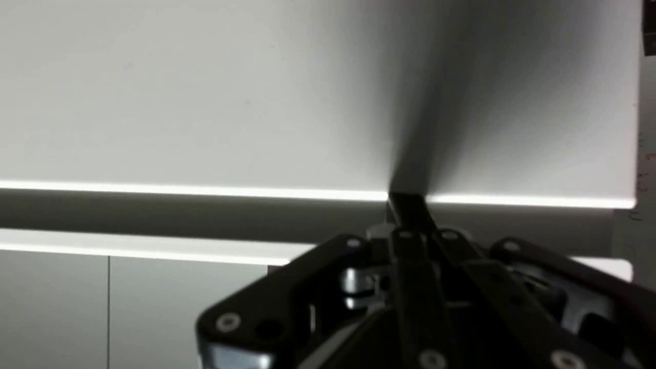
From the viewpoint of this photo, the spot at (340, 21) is 6.8 in away.
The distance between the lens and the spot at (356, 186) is 6.9 in.
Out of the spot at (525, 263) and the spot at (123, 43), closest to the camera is the spot at (525, 263).
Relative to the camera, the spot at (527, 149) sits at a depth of 6.5 in.
